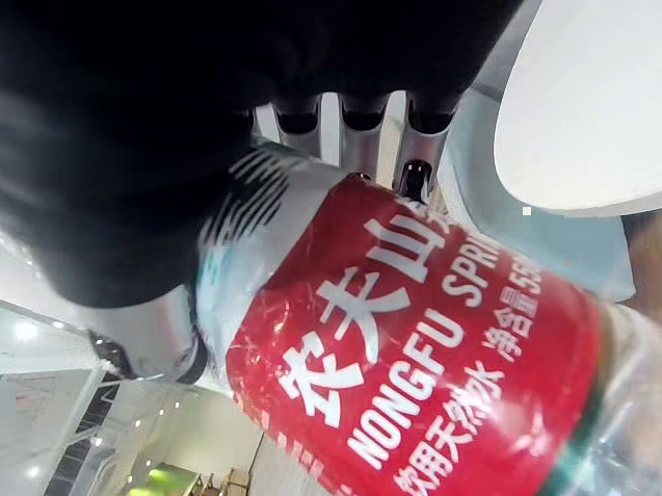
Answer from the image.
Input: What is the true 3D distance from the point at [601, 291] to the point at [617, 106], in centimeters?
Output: 45.0 cm
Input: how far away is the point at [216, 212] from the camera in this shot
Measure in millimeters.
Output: 74 mm
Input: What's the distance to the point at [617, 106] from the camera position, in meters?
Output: 0.264 m
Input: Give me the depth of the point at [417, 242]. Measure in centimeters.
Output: 7.3 cm
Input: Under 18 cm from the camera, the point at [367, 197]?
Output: yep
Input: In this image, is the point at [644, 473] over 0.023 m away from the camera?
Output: yep
